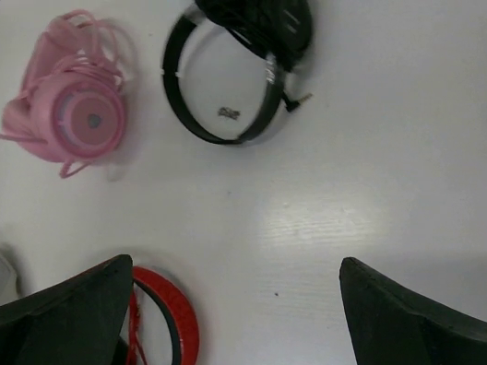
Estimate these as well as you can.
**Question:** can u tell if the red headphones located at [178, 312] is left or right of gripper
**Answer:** left

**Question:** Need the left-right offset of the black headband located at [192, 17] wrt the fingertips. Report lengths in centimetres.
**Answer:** 5.5 cm to the left

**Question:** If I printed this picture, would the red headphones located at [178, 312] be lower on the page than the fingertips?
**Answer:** yes

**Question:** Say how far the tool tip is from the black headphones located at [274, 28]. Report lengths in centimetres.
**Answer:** 24.2 cm

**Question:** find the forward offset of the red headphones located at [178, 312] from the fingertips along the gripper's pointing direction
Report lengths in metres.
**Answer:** 0.088 m

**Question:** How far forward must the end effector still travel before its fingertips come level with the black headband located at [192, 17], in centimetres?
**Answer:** 31.8 cm

